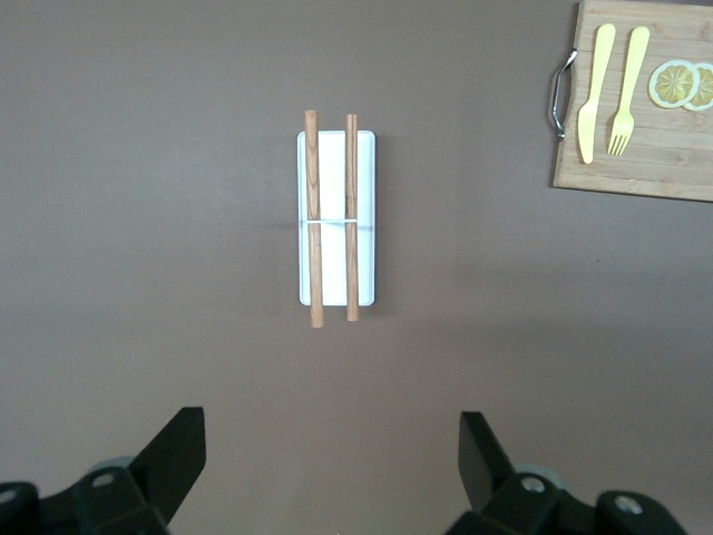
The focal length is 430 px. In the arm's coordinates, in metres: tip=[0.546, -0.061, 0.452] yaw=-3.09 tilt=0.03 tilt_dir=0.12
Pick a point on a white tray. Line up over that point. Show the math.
White tray: at (332, 195)
Going straight down, the gripper lands at: (363, 288)
Error right in the picture ≈ -0.037 m
Error up in the picture ≈ 0.126 m
Picture right, in the arm's axes = (cos(yaw), sin(yaw)) = (cos(-3.09), sin(-3.09)) = (-0.999, -0.052)
Picture up, in the arm's axes = (-sin(yaw), cos(yaw)) = (0.052, -0.999)
Move = error right × picture right + error up × picture up = -0.037 × (-0.999, -0.052) + 0.126 × (0.052, -0.999) = (0.044, -0.124) m
New position = tip + move = (0.546, -0.061) + (0.044, -0.124) = (0.590, -0.185) m
Length of the move = √(0.044² + (-0.124)²) = 0.132 m
Lined up before the move (within 0.02 m)? 0.132 ≥ 0.02, so no
